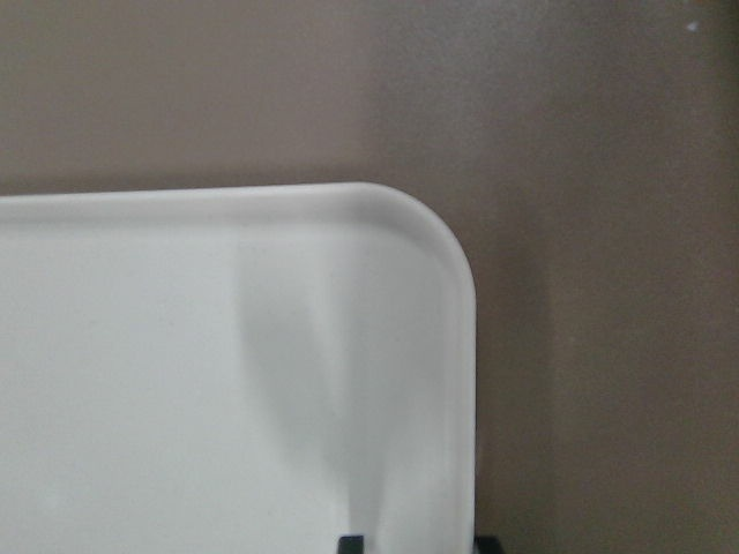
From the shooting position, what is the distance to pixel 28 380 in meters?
0.192

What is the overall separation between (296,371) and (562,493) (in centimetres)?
8.7

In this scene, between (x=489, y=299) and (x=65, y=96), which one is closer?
(x=489, y=299)

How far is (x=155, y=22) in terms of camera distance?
18.6cm

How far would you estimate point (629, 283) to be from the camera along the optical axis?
0.485 ft

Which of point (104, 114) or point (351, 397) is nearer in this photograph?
point (351, 397)

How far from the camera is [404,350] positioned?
16.4 centimetres

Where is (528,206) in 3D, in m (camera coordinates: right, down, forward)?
(0.045, -0.020, 0.154)

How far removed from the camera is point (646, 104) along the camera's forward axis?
14.6cm

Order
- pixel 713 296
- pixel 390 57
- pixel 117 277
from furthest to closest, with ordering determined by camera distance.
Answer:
1. pixel 117 277
2. pixel 390 57
3. pixel 713 296

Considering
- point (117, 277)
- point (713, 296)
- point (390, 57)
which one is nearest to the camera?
point (713, 296)

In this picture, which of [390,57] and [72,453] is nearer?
[390,57]

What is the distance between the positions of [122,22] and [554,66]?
0.148 metres

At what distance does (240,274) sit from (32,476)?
10.8cm

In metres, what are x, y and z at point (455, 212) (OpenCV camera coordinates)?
(0.025, -0.019, 0.160)

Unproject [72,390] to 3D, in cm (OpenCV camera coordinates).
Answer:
(-10.6, 4.1, 18.9)

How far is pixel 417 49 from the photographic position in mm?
162

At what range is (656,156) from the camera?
0.146 meters

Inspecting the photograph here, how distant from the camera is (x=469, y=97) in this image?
0.158 metres

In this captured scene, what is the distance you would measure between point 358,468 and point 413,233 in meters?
0.075

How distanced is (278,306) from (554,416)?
0.296ft

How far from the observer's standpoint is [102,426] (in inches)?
7.32
